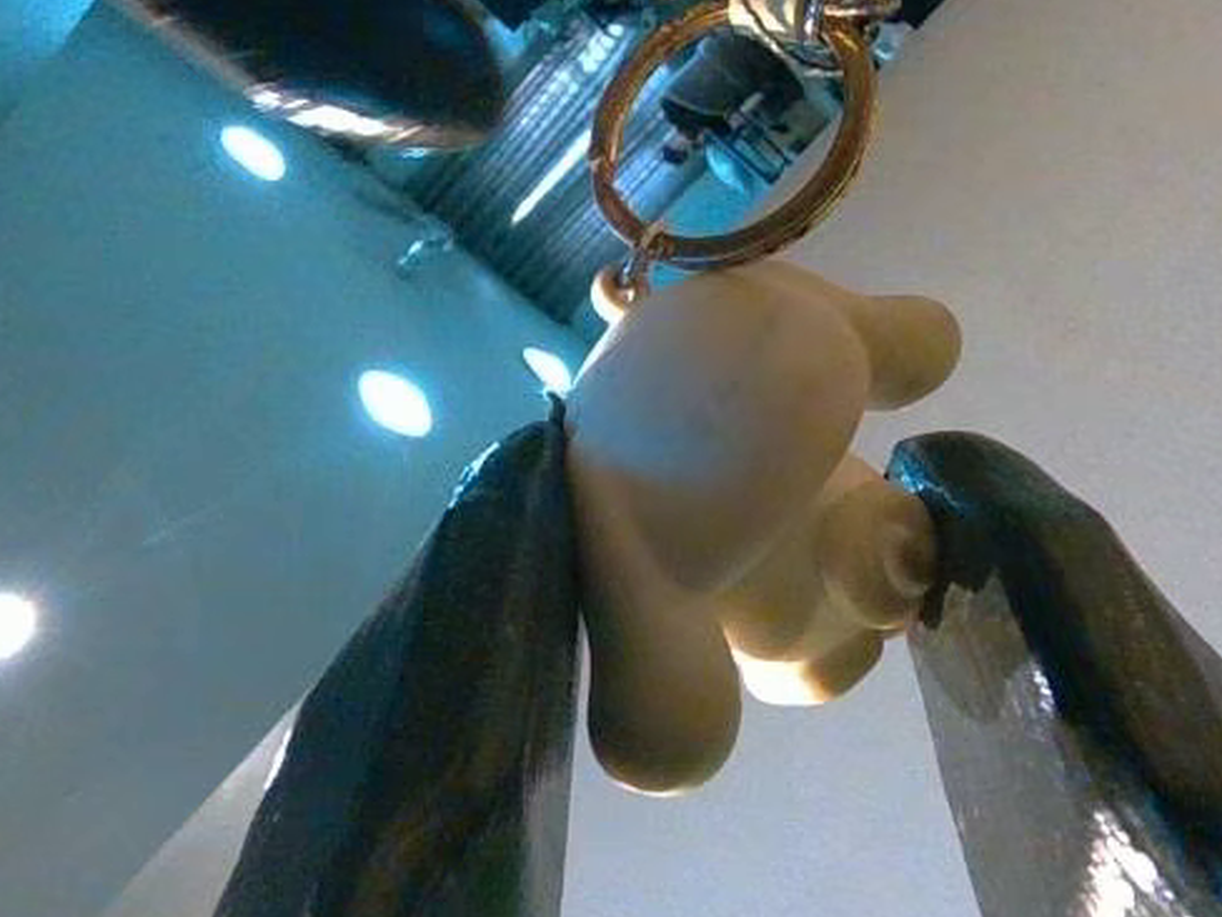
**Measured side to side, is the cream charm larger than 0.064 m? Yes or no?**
no

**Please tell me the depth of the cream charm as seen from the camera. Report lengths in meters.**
Looks like 0.08 m.

